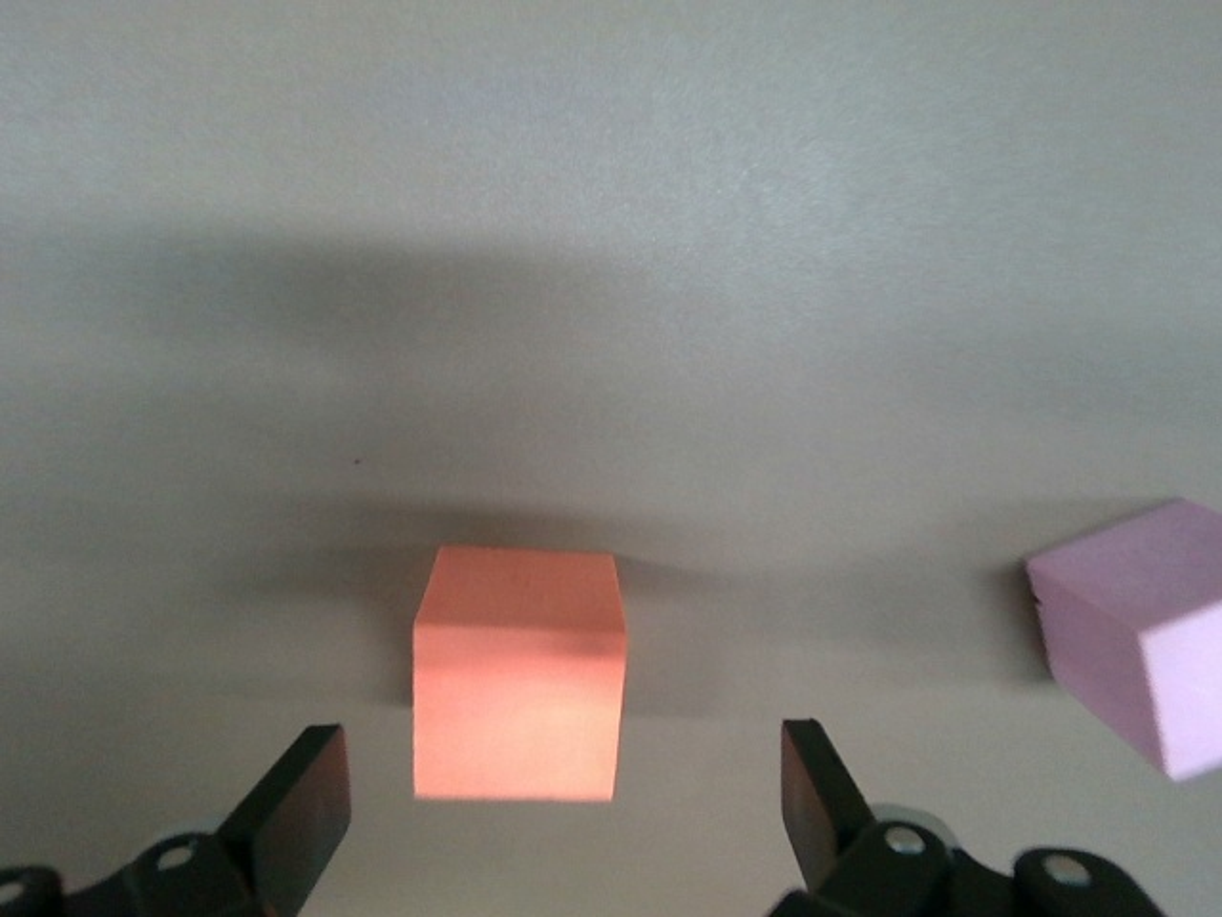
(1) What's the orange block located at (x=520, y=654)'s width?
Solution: About 6.0 cm
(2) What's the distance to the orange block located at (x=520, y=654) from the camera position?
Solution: About 21.4 cm
